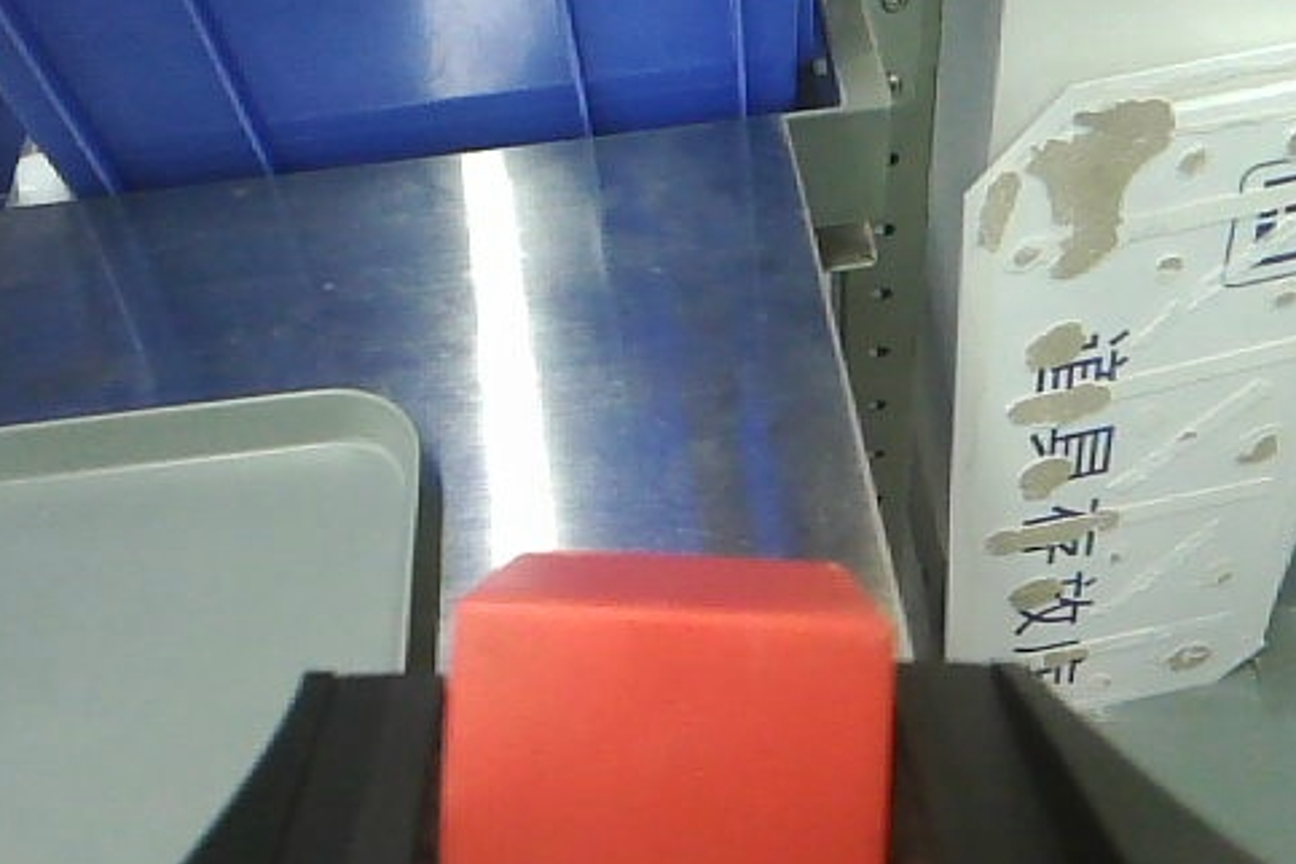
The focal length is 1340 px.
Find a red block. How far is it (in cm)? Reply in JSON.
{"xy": [666, 795], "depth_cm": 9.7}
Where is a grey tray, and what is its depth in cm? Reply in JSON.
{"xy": [73, 688], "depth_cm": 37.4}
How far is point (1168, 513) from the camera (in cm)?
101.9
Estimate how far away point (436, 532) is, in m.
0.402
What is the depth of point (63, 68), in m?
0.504
